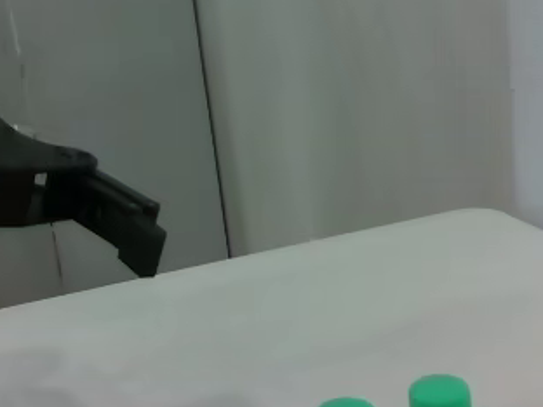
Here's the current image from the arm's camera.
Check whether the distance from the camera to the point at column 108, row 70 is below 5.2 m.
Yes
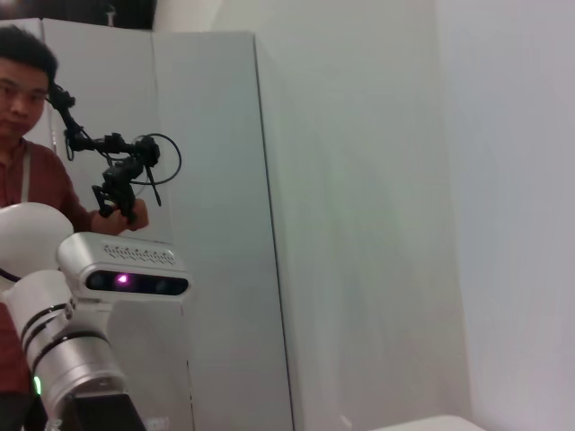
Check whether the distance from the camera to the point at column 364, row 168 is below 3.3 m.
Yes
